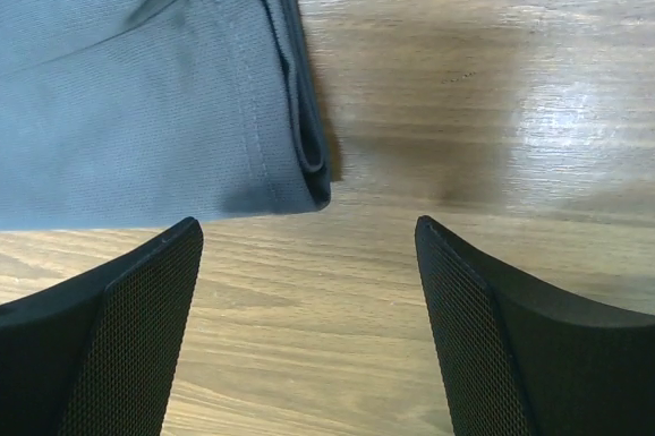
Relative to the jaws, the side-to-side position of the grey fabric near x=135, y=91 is 6 cm left.
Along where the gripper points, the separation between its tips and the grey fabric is 5 cm.
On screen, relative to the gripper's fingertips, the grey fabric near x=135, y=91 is higher.
